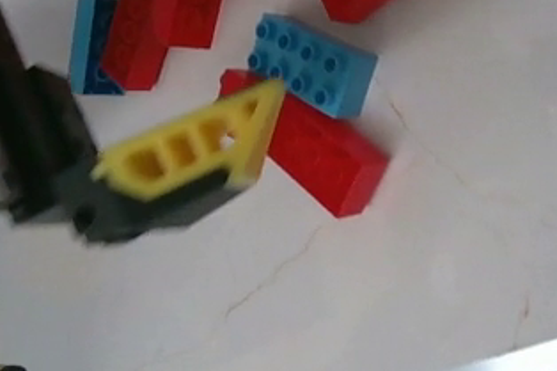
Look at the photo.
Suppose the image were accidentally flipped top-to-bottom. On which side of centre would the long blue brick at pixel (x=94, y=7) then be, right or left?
left
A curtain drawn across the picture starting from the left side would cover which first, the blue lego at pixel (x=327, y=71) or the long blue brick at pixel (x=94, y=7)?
the long blue brick
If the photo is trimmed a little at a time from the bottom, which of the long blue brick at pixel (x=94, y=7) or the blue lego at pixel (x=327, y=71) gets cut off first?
the blue lego
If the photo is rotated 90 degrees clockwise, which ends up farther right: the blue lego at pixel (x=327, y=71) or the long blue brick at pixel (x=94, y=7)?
the long blue brick
